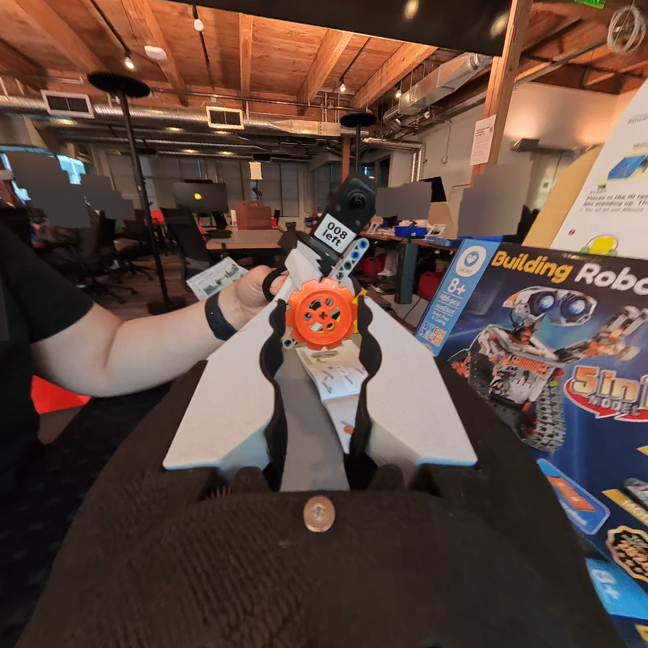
Based on this photo, what's the distance between the robot kit box at (525, 350) and the spot at (585, 454)?
101 mm

Roughly how far is the spot at (508, 345) from the spot at (348, 59) in the actual scene?
6454 mm

From the camera, how far is the spot at (585, 454)?
227 mm

Now find how far the spot at (560, 284) is from the spot at (330, 486).
313 mm

For this photo, is the robot kit box at (525, 350) or the spot at (16, 224) closer to the camera?
the robot kit box at (525, 350)

Judge whether the spot at (560, 284) lies more than 170 mm away from the camera. Yes or no?
yes

Calculate the distance from the spot at (585, 238) to the spot at (16, 224).
2866 mm

